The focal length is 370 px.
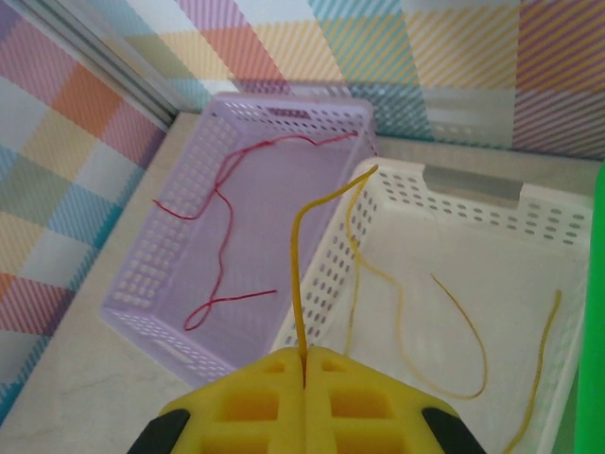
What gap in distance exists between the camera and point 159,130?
74.0 centimetres

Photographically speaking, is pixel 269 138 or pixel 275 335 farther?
pixel 269 138

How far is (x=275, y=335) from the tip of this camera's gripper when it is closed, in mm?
260

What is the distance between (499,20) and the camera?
10.93 inches

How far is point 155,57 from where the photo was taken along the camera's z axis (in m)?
0.562

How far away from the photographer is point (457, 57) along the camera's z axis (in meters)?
0.325

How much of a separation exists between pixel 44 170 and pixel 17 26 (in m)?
0.205

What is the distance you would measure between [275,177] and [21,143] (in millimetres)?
396

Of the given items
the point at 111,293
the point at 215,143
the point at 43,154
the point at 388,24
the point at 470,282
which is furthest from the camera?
the point at 43,154

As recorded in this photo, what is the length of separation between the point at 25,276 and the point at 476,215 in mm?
677

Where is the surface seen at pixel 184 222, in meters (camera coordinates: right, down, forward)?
(-0.162, -0.008, 0.530)

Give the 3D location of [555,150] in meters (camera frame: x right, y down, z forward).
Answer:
(0.266, -0.080, 0.381)

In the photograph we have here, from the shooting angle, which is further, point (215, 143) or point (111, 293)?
point (215, 143)

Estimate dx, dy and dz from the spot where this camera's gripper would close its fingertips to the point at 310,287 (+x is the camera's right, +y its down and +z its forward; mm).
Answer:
(10, 20, 257)

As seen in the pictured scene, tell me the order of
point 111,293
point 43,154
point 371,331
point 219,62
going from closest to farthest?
1. point 371,331
2. point 111,293
3. point 219,62
4. point 43,154

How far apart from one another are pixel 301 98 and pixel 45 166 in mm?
439

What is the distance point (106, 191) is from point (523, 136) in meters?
0.662

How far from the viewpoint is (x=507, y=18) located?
0.274 m

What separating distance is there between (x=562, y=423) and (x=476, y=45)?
0.961 feet

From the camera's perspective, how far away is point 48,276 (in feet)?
2.090

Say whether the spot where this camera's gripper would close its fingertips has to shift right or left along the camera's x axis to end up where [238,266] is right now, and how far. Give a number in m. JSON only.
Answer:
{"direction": "left", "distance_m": 0.079}

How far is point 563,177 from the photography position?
1.205 feet

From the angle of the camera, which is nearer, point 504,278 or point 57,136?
point 504,278

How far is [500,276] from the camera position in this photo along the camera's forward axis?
34.5 cm

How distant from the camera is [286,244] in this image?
0.468 m

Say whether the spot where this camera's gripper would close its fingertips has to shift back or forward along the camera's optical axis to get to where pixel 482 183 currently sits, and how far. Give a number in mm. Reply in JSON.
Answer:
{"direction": "forward", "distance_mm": 220}

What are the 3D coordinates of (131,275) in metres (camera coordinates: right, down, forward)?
(-0.217, 0.062, 0.484)
